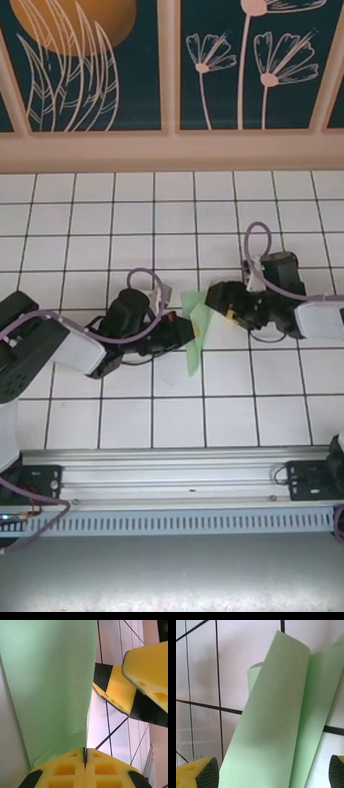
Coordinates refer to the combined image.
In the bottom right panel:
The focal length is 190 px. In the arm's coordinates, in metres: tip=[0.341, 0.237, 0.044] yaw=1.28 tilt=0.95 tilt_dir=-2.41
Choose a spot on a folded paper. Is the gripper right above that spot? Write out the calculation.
Folded paper: at (279, 737)
Going straight down, the gripper lands at: (315, 753)
Error right in the image ≈ -0.008 m
Error up in the image ≈ 0.011 m
Image right, in the arm's axes = (cos(yaw), sin(yaw)) = (cos(1.28), sin(1.28)) = (0.287, 0.958)
Image up, in the arm's axes = (-sin(yaw), cos(yaw)) = (-0.958, 0.287)
Move = error right × image right + error up × image up = -0.008 × (0.287, 0.958) + 0.011 × (-0.958, 0.287) = (-0.013, -0.005) m
Goal = tip + move = (0.341, 0.237) + (-0.013, -0.005) = (0.328, 0.232) m
Distance to move = √((-0.013)² + (-0.005)²) = 0.014 m
Lined up (within 0.02 m)? 0.014 < 0.02, so yes
